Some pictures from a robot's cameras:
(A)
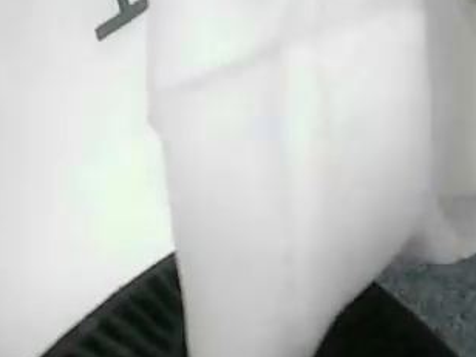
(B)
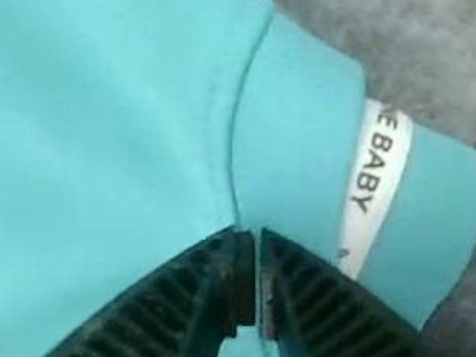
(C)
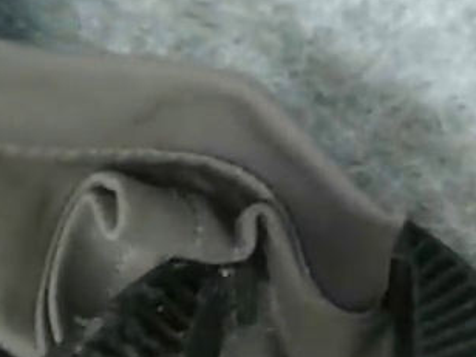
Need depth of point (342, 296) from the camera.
It's roughly 0.119 metres from the lens.
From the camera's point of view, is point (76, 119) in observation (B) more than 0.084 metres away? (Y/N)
Y
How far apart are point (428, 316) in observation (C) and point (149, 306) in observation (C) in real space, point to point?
About 0.042 metres.
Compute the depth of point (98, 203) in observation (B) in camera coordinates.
Looks like 0.134 metres.
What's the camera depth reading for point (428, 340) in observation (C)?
It's about 0.097 metres away.
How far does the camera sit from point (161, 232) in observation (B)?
The depth is 0.134 metres.
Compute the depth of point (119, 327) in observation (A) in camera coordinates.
Somewhere near 0.104 metres.
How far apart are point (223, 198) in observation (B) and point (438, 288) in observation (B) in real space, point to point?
About 0.044 metres apart.
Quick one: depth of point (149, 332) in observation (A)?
Close to 0.104 metres.
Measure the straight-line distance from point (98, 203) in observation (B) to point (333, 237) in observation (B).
roughly 0.044 metres
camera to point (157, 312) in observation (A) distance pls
0.108 metres from the camera.
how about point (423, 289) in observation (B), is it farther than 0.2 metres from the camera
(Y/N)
N
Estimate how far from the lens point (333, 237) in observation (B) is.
Maybe 0.128 metres.
